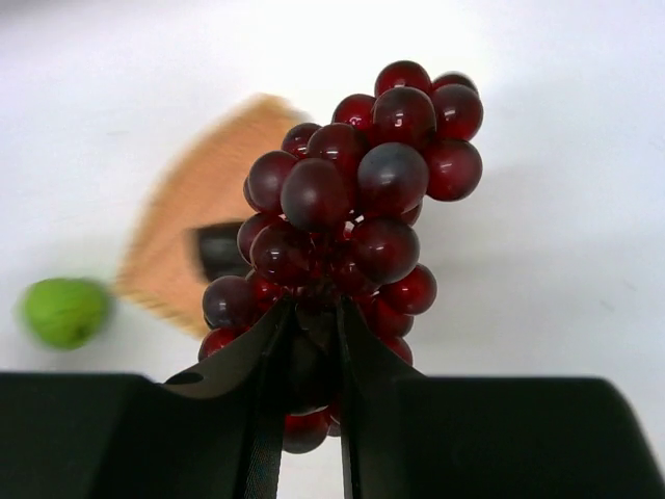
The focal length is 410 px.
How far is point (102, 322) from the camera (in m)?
0.411
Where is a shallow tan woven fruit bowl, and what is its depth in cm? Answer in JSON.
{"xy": [200, 192], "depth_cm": 36.2}
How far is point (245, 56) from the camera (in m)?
0.352
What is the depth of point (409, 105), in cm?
13.3
